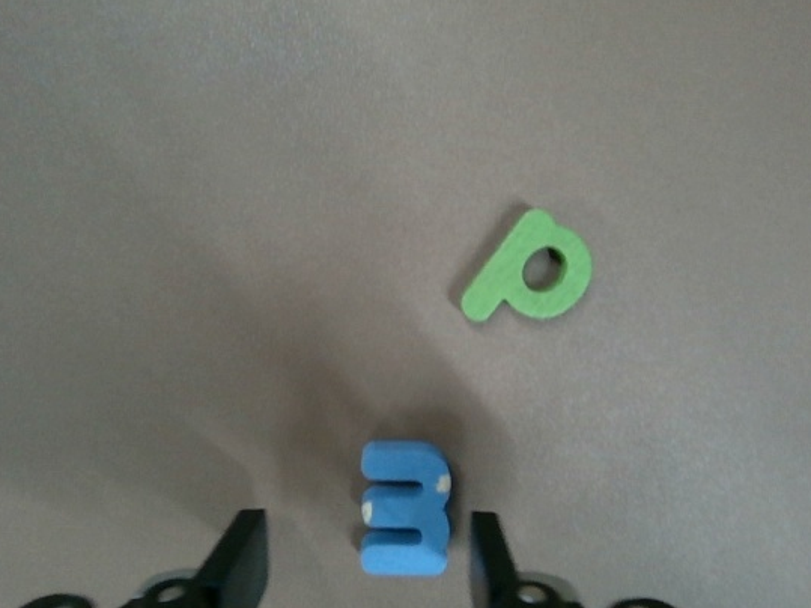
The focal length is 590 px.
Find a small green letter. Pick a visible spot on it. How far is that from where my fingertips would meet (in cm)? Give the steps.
Where the fingertips would meet: at (366, 561), depth ~ 16.4 cm
Small green letter: at (500, 282), depth ~ 14.7 cm
Ahead = object depth - fingertip depth = 14.7 - 16.4 = -1.7 cm
Right of the fingertips ~ 3.5 cm
Down from the fingertips ~ -7.7 cm
Straight-line distance = sqrt(ahead**2 + right**2 + down**2) = sqrt((-1.7)**2 + 3.5**2 + (-7.7)**2) = 8.6 cm
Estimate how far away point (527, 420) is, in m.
0.160
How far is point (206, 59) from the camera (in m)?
0.143
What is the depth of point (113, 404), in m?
0.157
